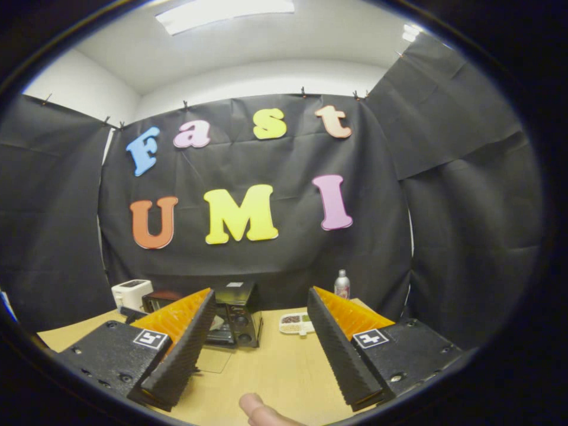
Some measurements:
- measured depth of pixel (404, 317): 849 mm
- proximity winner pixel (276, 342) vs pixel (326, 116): pixel (276, 342)
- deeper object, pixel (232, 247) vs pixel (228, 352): pixel (232, 247)
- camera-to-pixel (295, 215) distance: 956 mm
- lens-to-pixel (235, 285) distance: 620 mm
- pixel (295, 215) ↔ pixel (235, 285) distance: 493 mm
